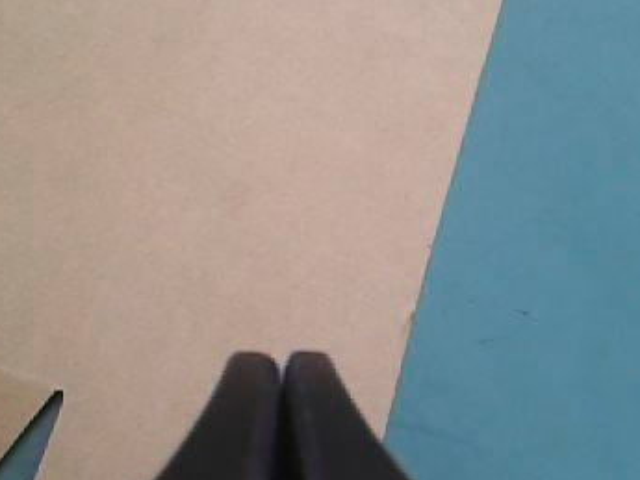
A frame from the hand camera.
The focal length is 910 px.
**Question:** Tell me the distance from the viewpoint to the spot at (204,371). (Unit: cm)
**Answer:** About 29.5 cm from the camera.

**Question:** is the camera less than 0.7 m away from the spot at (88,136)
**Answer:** Yes.

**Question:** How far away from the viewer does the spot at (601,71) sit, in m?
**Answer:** 0.355 m, roughly.

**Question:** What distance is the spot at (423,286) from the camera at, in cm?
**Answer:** It's 32.0 cm away.

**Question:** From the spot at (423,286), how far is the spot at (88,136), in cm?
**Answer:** Looks like 12.7 cm.

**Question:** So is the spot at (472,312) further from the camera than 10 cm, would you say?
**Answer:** Yes.

